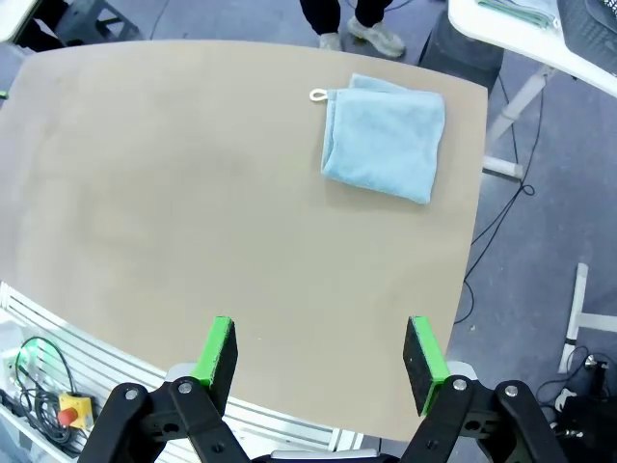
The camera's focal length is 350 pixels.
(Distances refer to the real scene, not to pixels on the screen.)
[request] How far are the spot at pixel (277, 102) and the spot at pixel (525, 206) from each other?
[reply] 1277 mm
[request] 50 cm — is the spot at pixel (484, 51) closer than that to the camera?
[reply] no
